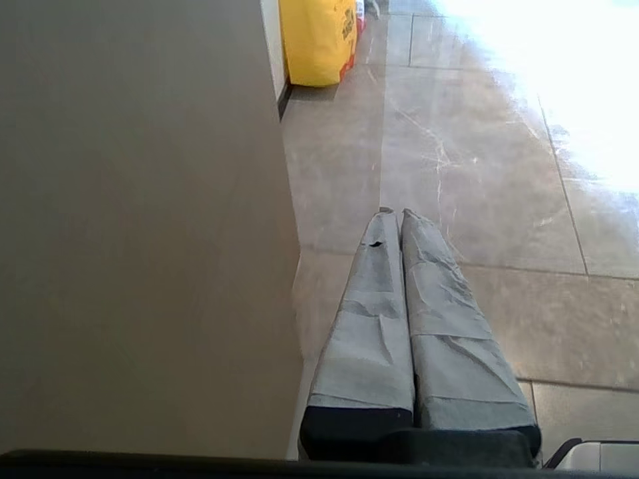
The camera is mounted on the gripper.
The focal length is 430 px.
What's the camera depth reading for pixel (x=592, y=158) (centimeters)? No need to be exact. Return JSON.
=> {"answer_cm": 111}
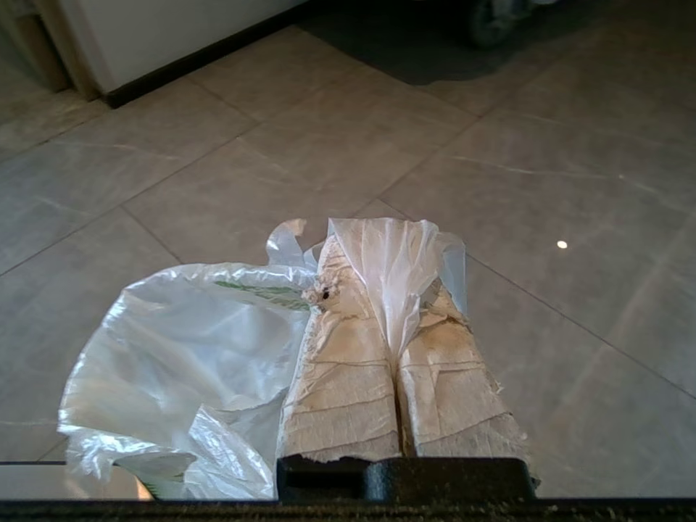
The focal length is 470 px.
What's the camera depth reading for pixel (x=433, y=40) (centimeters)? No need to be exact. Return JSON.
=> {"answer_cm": 153}
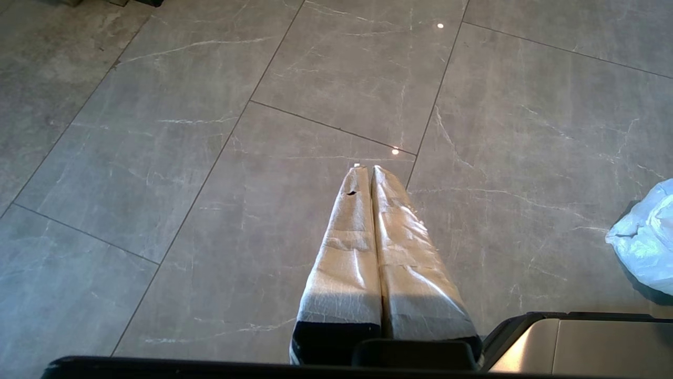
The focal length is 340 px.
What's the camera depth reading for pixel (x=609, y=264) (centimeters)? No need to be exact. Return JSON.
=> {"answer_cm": 67}
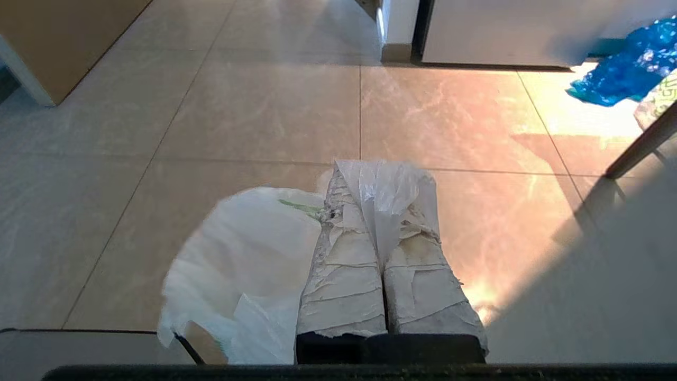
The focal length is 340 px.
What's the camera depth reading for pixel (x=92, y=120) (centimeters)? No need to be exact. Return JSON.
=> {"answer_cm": 112}
